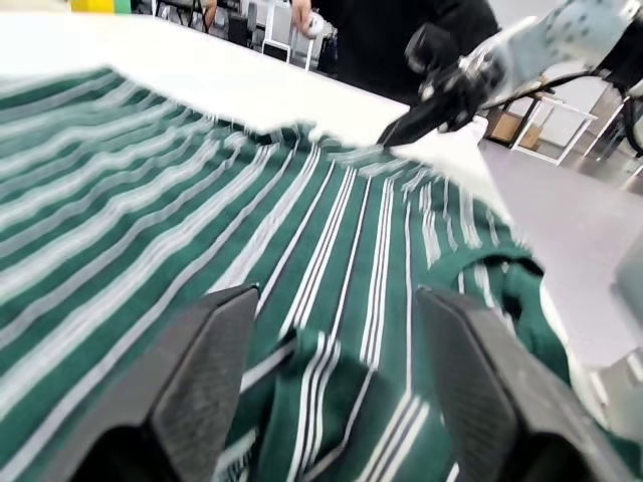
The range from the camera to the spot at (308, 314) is 15.7 cm.
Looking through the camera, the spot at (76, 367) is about 11.8 cm away.
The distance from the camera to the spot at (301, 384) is 12.2 cm.
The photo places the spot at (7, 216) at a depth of 15.7 cm.
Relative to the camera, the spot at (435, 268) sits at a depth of 21.6 cm.
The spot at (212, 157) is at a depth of 26.8 cm.
